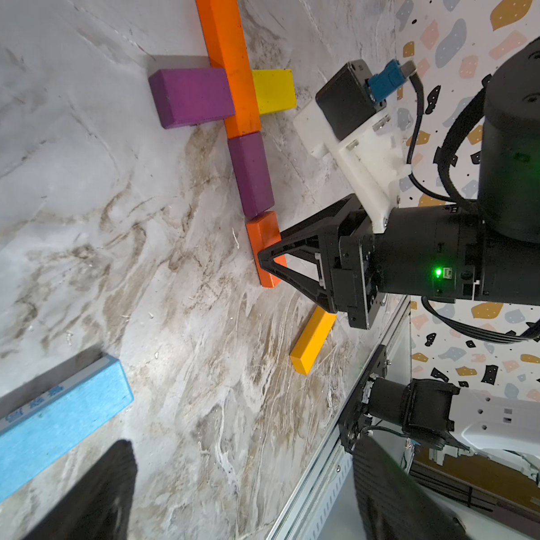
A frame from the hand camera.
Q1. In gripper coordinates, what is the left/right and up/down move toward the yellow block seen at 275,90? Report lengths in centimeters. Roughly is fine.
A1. 3 cm right, 11 cm up

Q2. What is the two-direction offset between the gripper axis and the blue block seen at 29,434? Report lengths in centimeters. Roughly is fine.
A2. 10 cm left, 4 cm down

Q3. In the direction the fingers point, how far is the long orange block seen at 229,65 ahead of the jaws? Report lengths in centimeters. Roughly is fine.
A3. about 20 cm

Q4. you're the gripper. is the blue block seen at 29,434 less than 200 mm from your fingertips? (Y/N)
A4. Y

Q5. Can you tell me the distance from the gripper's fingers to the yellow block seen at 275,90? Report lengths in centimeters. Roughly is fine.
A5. about 26 cm

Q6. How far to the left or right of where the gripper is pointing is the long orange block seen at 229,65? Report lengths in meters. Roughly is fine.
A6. 0.01 m left

